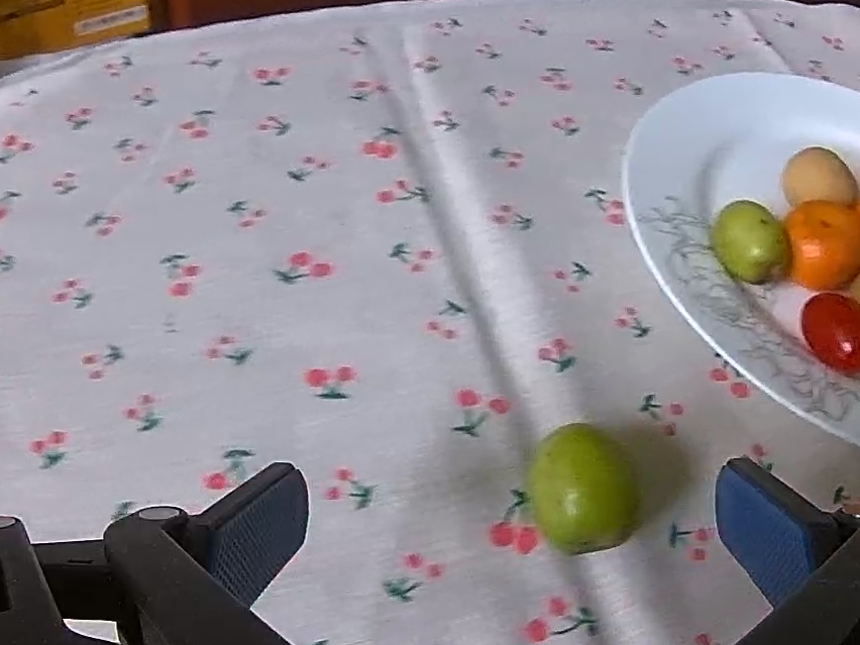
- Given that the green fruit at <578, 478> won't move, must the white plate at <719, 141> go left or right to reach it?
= left
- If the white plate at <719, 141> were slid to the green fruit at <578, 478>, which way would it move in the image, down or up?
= down
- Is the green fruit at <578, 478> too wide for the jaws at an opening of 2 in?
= nope
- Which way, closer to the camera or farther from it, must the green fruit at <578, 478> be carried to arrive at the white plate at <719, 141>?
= farther
